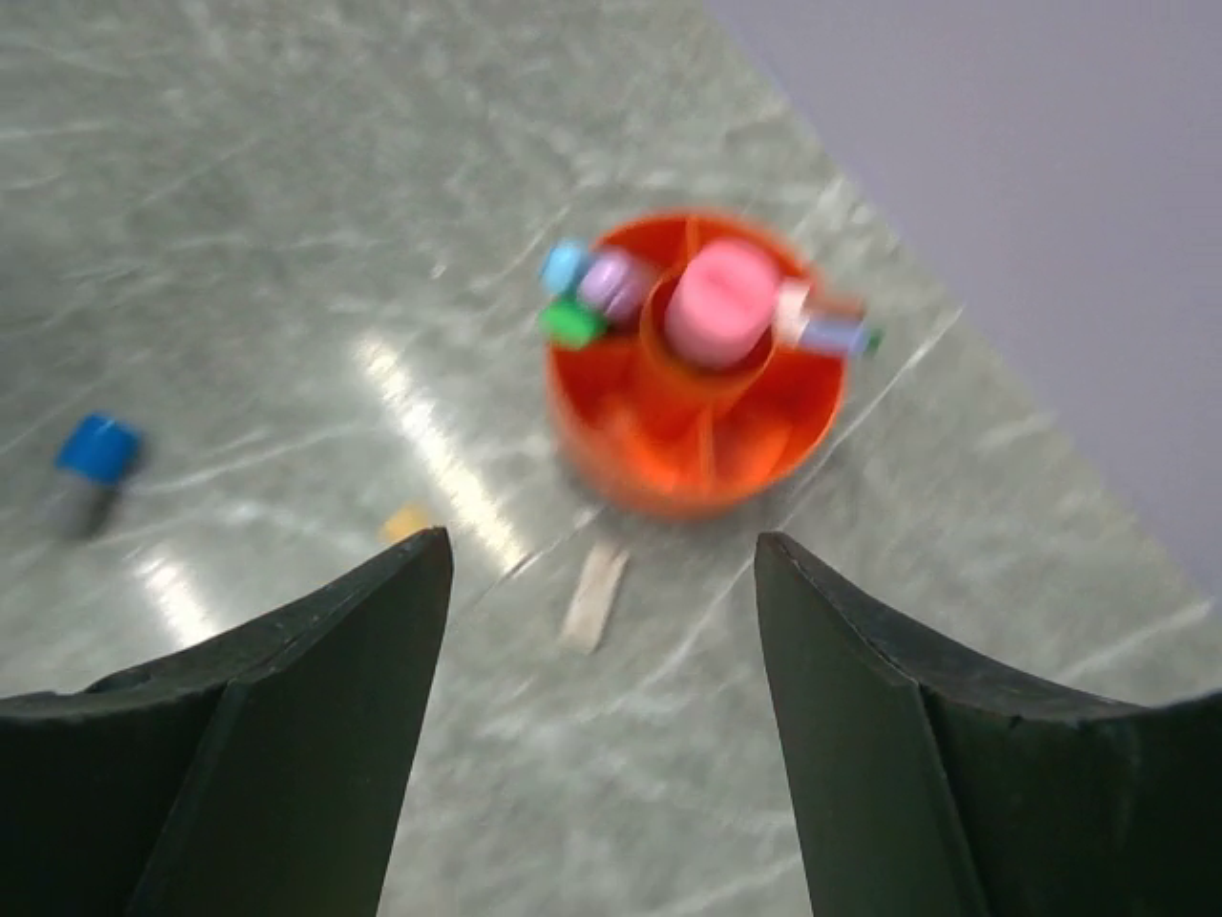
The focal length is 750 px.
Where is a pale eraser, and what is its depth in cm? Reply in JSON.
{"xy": [592, 602], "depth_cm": 41.3}
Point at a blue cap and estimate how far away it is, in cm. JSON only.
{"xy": [100, 449], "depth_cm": 38.3}
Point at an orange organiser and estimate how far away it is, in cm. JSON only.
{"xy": [676, 440], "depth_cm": 40.6}
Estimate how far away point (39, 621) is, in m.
0.381
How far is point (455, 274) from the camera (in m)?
0.461
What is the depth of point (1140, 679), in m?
0.450
